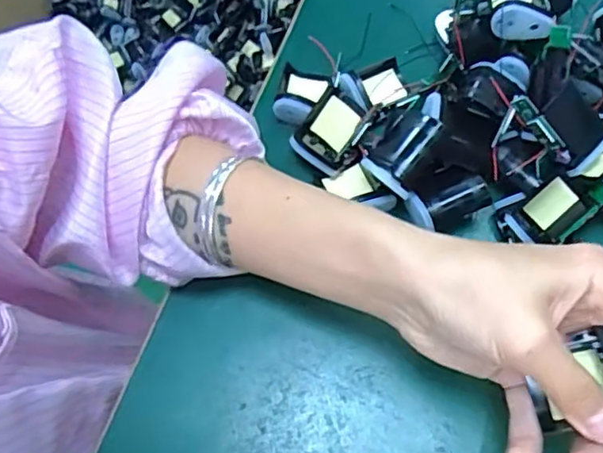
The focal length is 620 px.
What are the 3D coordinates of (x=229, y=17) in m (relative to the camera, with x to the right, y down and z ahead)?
(-0.119, -0.352, 1.058)

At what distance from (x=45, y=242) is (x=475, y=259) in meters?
0.214

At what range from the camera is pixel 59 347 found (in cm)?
35.1

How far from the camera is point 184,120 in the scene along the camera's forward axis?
0.324 meters

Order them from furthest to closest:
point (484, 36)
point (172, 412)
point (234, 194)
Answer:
1. point (484, 36)
2. point (172, 412)
3. point (234, 194)

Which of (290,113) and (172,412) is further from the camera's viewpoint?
(290,113)

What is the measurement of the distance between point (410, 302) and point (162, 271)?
0.145 meters

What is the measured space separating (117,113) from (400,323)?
173mm

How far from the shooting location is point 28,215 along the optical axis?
0.294 metres

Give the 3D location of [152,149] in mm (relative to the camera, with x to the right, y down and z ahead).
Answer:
(-72, -38, 309)

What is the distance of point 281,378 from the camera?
333 mm

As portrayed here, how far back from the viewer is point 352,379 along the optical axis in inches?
12.92

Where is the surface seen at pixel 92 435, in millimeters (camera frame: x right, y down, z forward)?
(-115, 116, 354)

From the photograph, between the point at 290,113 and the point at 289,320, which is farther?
the point at 290,113

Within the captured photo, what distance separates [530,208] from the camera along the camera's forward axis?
1.052 feet

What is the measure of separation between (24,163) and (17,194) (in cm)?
1.6

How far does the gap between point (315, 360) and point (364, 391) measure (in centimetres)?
3.0

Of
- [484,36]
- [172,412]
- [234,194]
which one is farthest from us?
[484,36]

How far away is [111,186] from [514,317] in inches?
7.88

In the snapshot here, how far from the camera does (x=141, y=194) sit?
0.311 m

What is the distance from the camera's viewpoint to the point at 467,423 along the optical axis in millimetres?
318

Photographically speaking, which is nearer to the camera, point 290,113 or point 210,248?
point 210,248

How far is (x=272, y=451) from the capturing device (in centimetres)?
31.8
